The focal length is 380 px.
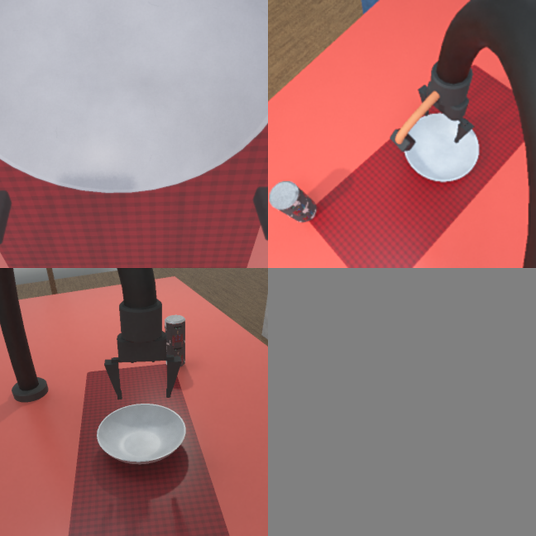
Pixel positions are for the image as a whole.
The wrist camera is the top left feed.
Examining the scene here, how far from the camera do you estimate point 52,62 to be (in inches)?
8.51

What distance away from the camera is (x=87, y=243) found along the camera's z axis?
0.35 meters

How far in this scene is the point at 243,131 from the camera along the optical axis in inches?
8.19

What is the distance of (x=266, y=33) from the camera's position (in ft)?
0.60

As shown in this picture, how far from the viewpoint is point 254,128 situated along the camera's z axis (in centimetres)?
20.3

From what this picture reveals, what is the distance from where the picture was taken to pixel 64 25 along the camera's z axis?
0.20m

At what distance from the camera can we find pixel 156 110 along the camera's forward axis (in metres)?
0.23

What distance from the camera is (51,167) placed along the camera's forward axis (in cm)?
23.1

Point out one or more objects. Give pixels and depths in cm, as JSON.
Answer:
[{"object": "bowl", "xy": [110, 49], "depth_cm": 21.1}]
